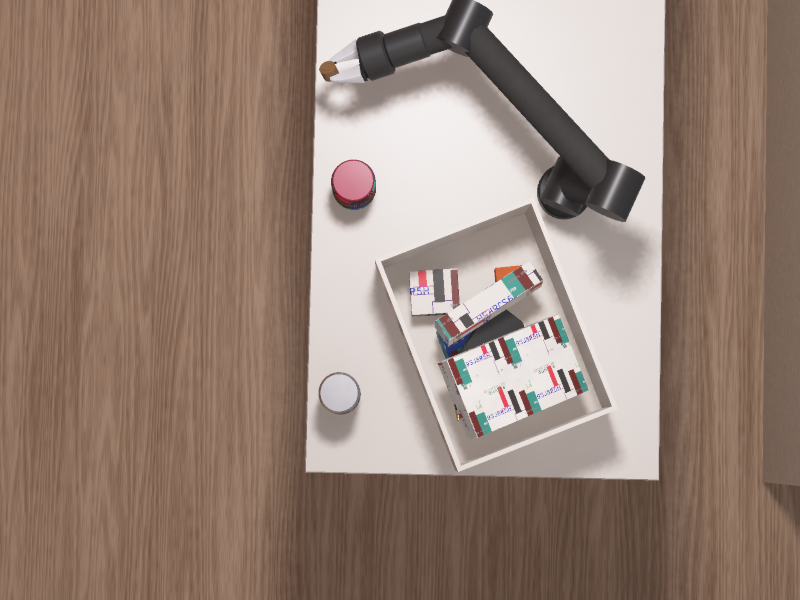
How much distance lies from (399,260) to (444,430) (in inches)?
13.48

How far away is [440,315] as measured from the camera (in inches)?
142.86

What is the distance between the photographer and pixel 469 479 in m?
4.335

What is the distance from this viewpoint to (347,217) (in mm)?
3644

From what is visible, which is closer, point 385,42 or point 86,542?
point 385,42

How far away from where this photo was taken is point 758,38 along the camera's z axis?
4.408 meters

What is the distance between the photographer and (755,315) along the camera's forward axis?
436.4 cm

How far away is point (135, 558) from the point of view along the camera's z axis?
4.319 metres

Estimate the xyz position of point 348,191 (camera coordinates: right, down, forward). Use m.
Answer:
(-0.092, -0.194, 3.529)

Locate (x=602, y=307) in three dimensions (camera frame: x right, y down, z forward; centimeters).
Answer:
(37.2, 1.4, 363.4)

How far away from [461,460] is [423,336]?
237mm

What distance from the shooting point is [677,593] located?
4.319 metres

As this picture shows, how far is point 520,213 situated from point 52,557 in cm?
141.0

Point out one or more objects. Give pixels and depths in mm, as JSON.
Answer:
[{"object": "can", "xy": [339, 393], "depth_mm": 3510}]

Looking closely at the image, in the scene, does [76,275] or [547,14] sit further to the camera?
[76,275]

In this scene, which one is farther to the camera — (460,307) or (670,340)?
(670,340)

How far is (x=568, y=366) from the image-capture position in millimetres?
3518

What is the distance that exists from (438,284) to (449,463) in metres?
0.329
